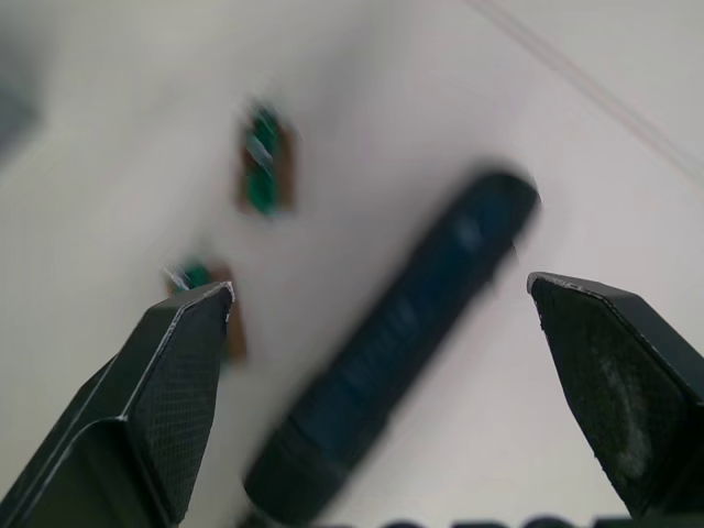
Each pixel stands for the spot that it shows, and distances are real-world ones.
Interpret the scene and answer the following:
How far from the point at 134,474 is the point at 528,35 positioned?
9.84 inches

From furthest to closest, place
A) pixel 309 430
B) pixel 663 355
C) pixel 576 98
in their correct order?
pixel 576 98 → pixel 309 430 → pixel 663 355

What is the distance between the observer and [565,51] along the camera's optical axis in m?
0.222

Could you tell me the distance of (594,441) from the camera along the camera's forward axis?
0.077 meters

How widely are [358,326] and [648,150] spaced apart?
0.178 metres

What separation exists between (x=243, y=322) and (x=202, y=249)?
0.039 metres

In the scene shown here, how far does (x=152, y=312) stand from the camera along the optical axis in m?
0.074

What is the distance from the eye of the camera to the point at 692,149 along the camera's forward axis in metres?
0.222

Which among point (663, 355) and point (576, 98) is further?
point (576, 98)

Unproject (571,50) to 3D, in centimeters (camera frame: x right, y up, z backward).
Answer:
(11.6, 10.9, -22.2)

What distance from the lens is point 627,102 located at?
0.727 ft

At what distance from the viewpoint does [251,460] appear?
19.0 cm

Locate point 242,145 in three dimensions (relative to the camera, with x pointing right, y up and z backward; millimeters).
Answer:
(-50, 53, -202)

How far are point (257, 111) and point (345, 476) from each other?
0.540 ft

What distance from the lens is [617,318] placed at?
7.1cm

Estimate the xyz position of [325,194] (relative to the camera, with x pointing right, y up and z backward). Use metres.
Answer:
(-0.012, 0.030, -0.203)

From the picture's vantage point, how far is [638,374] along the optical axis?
2.60 inches

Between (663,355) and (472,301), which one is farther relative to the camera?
(472,301)

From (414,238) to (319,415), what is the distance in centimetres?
9.0

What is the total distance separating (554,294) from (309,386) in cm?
11.2

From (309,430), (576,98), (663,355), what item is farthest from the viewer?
(576,98)

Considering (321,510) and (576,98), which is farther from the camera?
(576,98)

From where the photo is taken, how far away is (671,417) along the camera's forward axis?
60 mm
